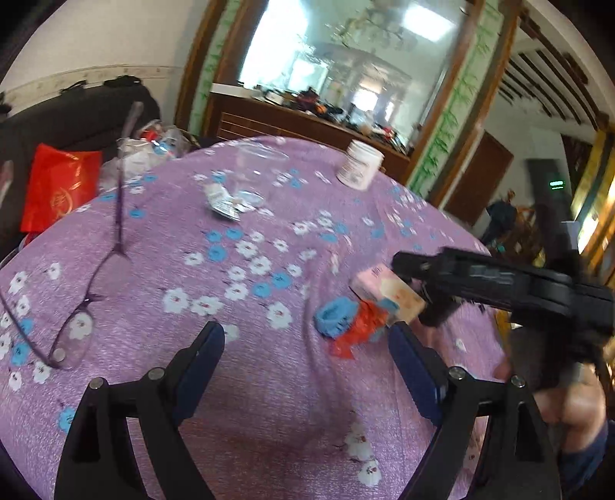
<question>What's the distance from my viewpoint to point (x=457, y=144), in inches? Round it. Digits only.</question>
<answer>43</answer>
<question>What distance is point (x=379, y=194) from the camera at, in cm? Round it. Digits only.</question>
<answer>59</answer>
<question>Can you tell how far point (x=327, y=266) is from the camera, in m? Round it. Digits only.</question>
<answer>0.27</answer>
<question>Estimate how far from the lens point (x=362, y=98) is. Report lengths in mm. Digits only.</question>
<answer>1100</answer>
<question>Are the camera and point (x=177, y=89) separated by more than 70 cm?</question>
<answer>yes</answer>
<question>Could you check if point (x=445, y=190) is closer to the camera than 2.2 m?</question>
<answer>yes</answer>
